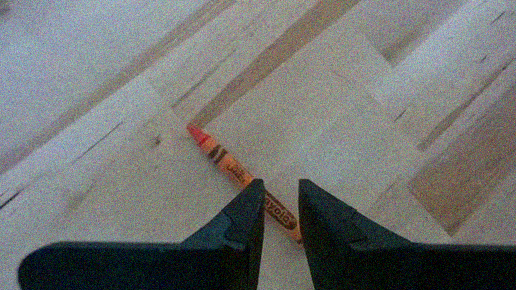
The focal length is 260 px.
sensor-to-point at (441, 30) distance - 159mm.
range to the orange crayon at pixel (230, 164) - 132mm.
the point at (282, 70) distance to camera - 145mm.
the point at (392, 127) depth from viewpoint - 147mm.
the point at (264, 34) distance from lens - 147mm.
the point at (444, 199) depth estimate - 145mm.
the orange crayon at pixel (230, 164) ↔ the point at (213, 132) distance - 19mm.
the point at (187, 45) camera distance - 141mm.
